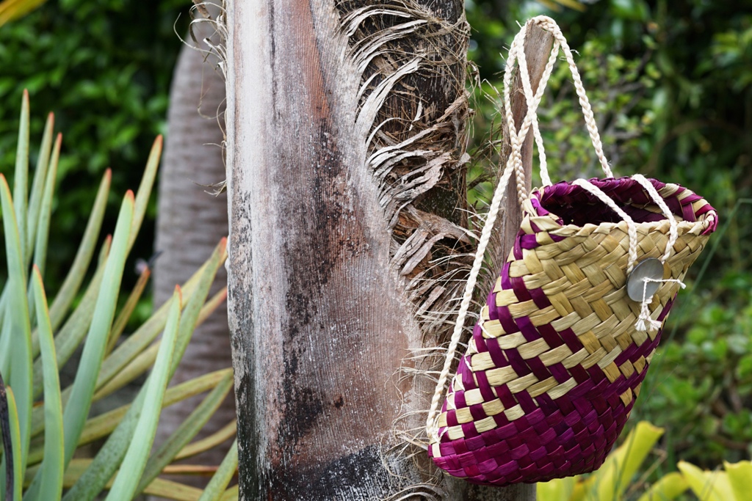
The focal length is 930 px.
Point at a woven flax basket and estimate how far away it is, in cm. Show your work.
Pixel: (565, 313)
Edges: (505, 482), (569, 50)
Size in the image = √((569 - 505)² + (482 - 50)²) = 437 px
Real size ≈ 51.3 cm
Depth = focal length · real size / size in the image = 930 · 51.3 / 437 = 109.2 cm
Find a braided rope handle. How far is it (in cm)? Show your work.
Pixel: (519, 178)
Edges: (438, 439), (561, 31)
Size in the image = √((561 - 438)² + (439 - 31)²) = 426 px
Real size ≈ 53.5 cm
Depth = focal length · real size / size in the image = 930 · 53.5 / 426 = 116.8 cm
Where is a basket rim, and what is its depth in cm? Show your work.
Pixel: (640, 226)
Edges: (523, 208), (717, 214)
Size in the image = √((717 - 523)² + (214 - 208)²) = 194 px
Real size ≈ 22.6 cm
Depth = focal length · real size / size in the image = 930 · 22.6 / 194 = 108.3 cm
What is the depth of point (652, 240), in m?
1.054
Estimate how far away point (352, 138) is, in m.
1.232
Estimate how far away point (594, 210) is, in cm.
119.7
